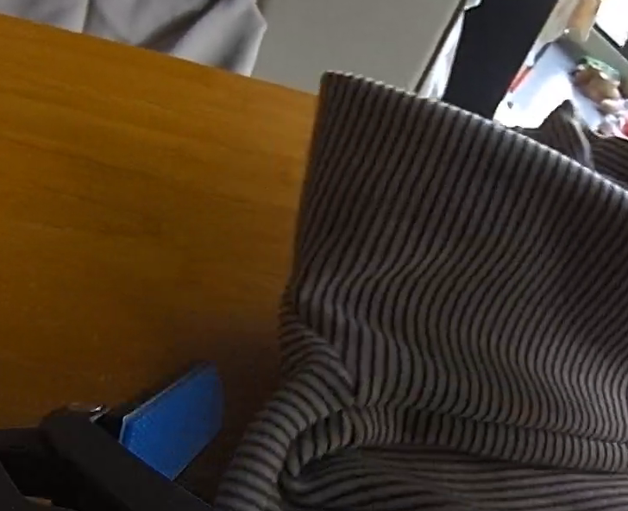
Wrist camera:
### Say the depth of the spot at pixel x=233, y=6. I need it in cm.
The depth is 68.7 centimeters.

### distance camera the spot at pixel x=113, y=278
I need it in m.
0.222 meters or so.

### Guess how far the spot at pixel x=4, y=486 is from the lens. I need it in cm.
7.4 centimeters, roughly.

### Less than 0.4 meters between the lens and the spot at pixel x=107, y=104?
yes

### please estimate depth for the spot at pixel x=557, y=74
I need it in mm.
Depth: 2887 millimeters.

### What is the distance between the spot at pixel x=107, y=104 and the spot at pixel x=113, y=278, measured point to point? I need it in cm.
I get 11.9 centimeters.

